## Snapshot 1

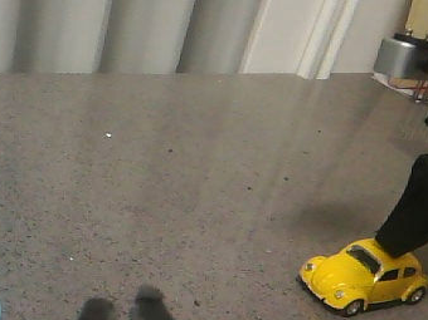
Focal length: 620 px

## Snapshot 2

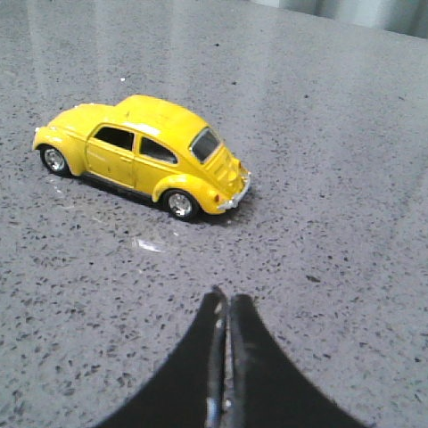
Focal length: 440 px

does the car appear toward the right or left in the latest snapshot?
left
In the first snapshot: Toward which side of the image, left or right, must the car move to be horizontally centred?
left
